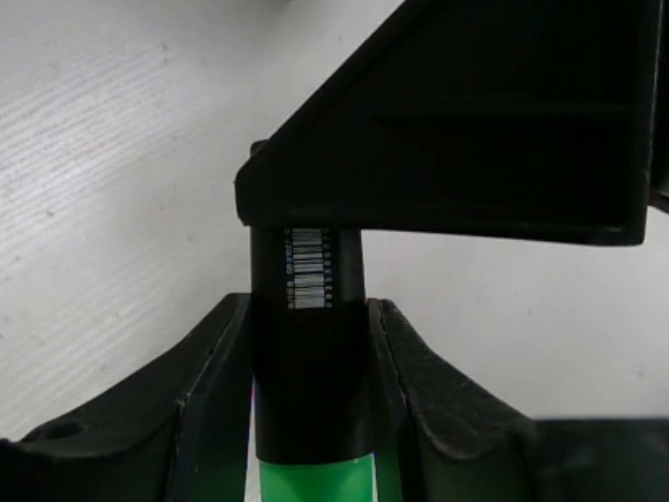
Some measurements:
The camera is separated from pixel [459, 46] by 118 millimetres.
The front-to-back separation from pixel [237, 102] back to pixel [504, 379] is 53 millimetres.
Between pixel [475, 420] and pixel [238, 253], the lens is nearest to pixel [475, 420].
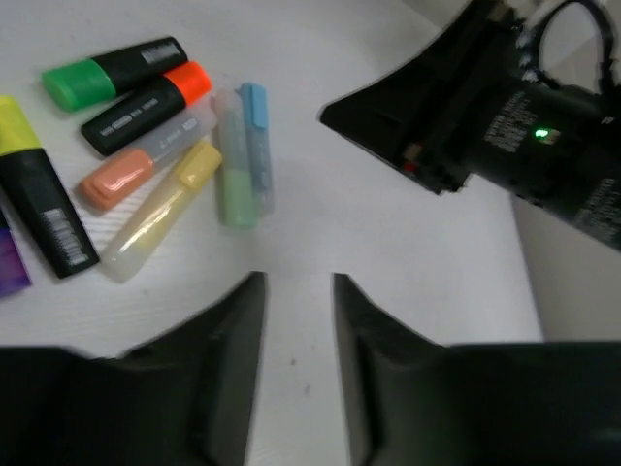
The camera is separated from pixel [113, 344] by 227 millimetres.
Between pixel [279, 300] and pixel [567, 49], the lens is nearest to pixel [279, 300].
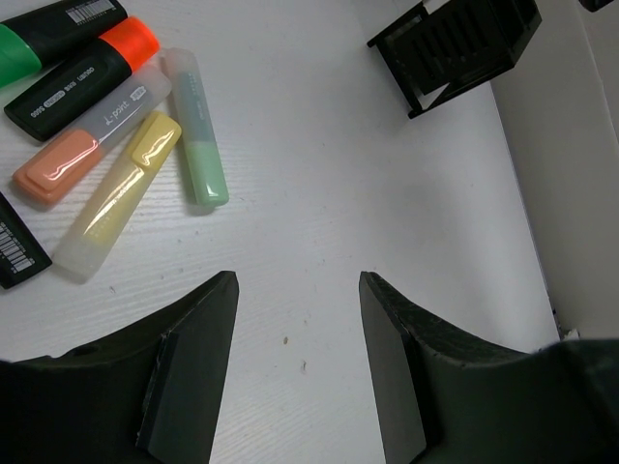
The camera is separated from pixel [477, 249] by 530 millimetres.
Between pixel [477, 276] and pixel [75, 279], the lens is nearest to pixel [75, 279].
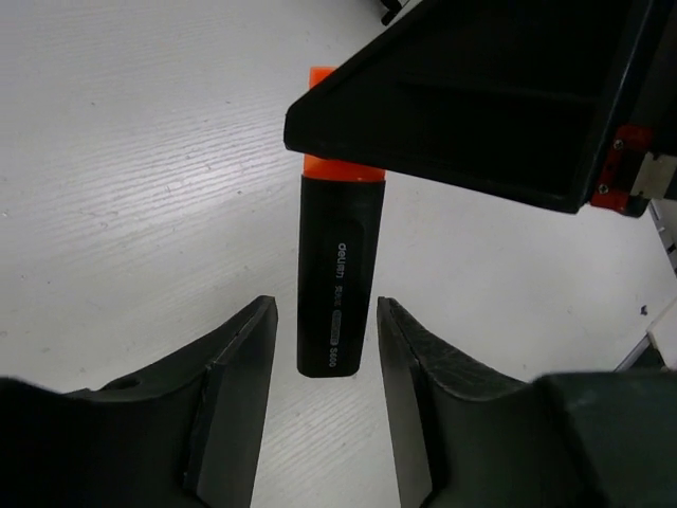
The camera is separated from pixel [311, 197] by 127 millimetres.
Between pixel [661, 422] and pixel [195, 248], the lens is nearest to pixel [661, 422].
